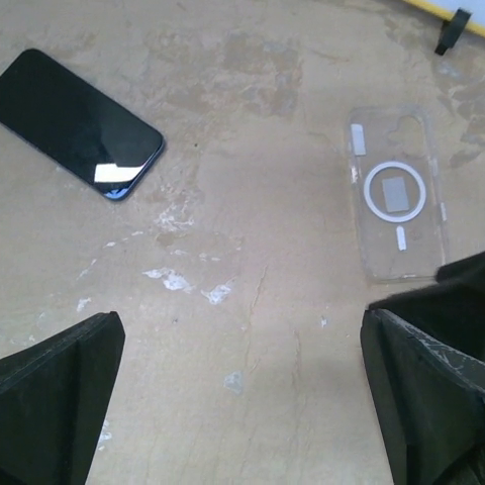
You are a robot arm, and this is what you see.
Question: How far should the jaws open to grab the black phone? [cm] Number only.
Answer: 6.9

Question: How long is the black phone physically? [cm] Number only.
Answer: 15.0

